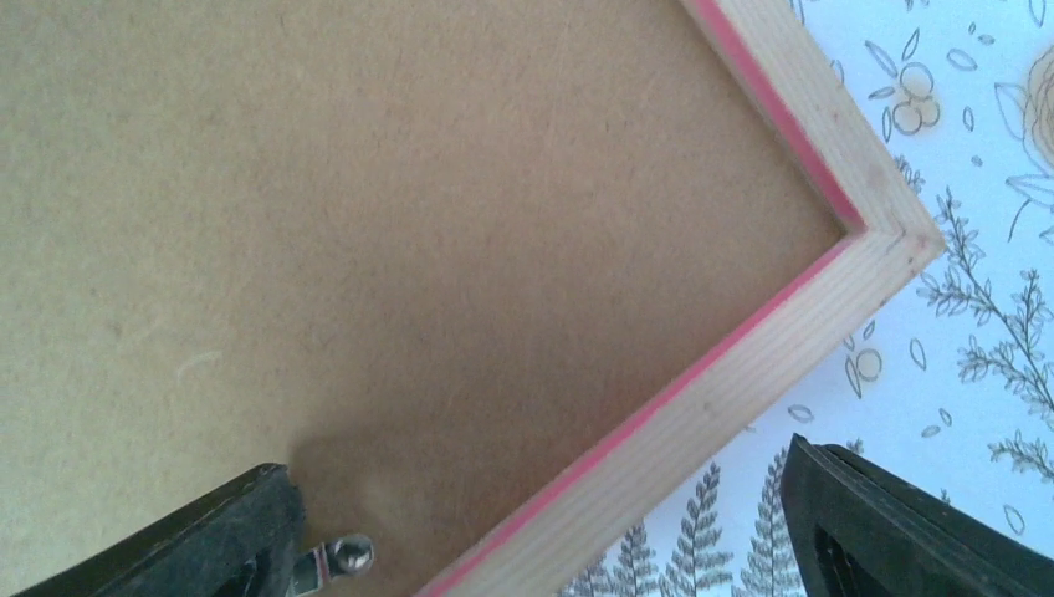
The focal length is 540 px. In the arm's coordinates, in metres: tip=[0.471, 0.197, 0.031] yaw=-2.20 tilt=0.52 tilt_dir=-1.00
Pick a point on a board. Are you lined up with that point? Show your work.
Board: pixel (397, 226)
Where the gripper would land: (521, 464)
Error right in the picture ≈ -0.026 m
Error up in the picture ≈ 0.051 m
Picture right, in the arm's axes = (cos(yaw), sin(yaw)) = (cos(-2.20), sin(-2.20)) = (-0.589, -0.808)
Picture up, in the arm's axes = (-sin(yaw), cos(yaw)) = (0.808, -0.589)
Move = error right * picture right + error up * picture up = -0.026 * (-0.589, -0.808) + 0.051 * (0.808, -0.589) = (0.057, -0.009) m
Goal = tip + move = (0.471, 0.197) + (0.057, -0.009) = (0.528, 0.188) m
Distance to move = sqrt(0.057^2 + (-0.009)^2) = 0.058 m
Lined up (within 0.02 m)? 0.058 >= 0.02, so no
